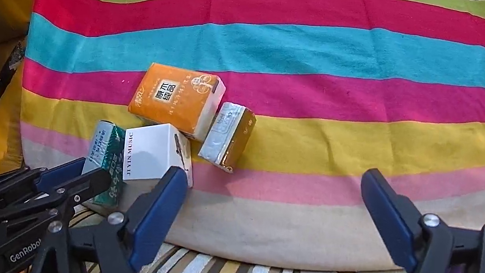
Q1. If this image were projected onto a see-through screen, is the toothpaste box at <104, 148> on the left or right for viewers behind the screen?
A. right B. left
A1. A

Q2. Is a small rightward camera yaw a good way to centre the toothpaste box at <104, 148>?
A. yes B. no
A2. B

